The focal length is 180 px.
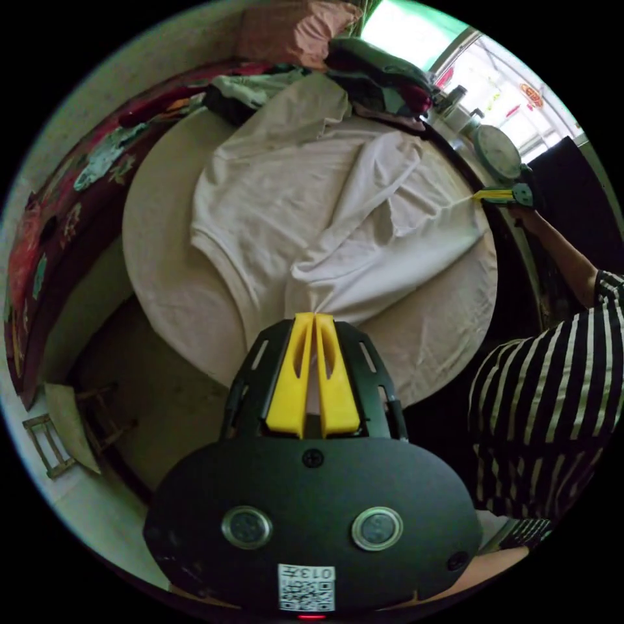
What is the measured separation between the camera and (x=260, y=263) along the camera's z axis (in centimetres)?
21.5

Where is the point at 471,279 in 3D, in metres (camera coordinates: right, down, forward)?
(0.354, -0.085, 0.316)

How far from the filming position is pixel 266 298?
0.213 meters

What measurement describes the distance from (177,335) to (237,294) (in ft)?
0.307

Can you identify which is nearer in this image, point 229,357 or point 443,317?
point 229,357

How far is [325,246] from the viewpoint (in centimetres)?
22.6

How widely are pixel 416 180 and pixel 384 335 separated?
0.366 meters

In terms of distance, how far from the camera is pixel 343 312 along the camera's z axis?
227 mm

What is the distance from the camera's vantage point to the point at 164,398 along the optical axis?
2.470ft

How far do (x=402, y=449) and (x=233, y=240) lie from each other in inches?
9.93

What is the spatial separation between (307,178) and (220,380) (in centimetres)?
32.1

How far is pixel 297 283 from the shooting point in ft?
0.676

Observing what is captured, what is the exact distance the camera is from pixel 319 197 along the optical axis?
0.805 ft

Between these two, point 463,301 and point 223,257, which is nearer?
point 223,257

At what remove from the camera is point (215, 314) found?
200mm

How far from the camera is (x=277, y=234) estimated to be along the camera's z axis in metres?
0.224

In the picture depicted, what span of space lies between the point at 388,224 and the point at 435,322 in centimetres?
17.9

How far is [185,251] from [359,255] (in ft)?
0.774

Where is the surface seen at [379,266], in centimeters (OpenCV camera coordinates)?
(9.0, -7.0, 24.1)

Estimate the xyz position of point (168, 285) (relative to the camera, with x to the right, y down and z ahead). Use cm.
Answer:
(-18.9, -4.1, 18.9)
